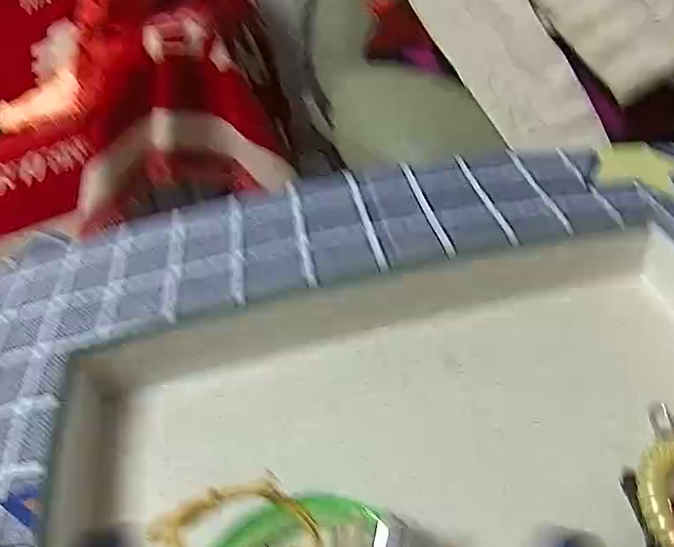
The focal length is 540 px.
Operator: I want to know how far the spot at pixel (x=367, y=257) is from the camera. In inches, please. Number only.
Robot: 11.7
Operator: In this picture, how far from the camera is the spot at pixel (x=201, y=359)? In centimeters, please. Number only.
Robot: 23.1
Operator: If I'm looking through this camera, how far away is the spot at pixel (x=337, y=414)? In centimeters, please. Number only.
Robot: 20.9
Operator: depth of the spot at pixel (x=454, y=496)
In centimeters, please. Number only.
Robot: 17.2
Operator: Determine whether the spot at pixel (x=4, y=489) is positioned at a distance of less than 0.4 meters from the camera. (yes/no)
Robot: yes
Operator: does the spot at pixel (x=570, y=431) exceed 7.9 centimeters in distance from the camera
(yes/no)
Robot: yes
